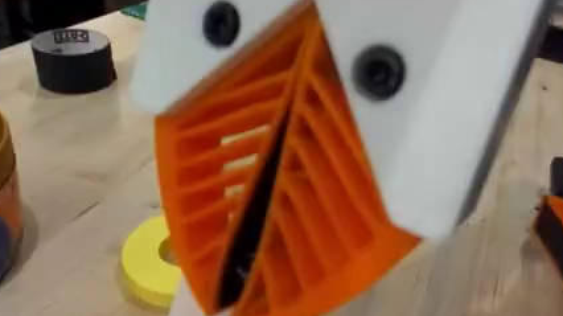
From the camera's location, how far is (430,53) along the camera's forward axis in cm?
9.9

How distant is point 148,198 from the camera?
1.441ft

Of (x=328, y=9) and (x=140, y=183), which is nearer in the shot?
(x=328, y=9)

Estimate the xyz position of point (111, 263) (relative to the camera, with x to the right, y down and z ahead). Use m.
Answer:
(-0.128, 0.081, 0.372)

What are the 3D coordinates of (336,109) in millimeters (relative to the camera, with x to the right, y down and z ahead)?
(13, -12, 117)

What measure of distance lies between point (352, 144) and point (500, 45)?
0.039 m

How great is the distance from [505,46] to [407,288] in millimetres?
314

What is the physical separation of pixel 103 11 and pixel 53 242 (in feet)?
8.045

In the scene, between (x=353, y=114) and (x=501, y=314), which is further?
(x=501, y=314)

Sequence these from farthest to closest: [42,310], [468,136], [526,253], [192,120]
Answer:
[526,253], [42,310], [192,120], [468,136]

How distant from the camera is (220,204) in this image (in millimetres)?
144

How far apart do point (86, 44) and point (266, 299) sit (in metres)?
0.541

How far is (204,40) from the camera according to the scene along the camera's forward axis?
0.425 feet

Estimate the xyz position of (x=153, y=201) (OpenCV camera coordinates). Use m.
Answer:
(-0.113, 0.039, 0.436)

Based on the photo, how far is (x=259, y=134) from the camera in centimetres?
13.5

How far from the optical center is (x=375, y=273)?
0.120 m

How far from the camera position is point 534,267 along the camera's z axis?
0.407m

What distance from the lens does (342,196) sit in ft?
0.399

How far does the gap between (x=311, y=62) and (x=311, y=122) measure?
0.015 m

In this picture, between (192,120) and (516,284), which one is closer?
(192,120)

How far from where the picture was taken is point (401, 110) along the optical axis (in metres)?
0.104

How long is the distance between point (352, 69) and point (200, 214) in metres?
0.066

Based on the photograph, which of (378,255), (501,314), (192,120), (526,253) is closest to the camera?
(378,255)
